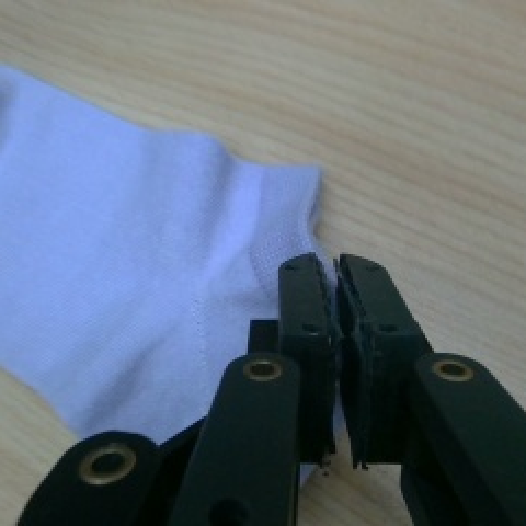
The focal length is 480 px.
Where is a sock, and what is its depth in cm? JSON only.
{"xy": [73, 235], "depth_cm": 12.5}
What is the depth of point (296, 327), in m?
0.077
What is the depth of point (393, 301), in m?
0.084
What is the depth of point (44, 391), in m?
0.118
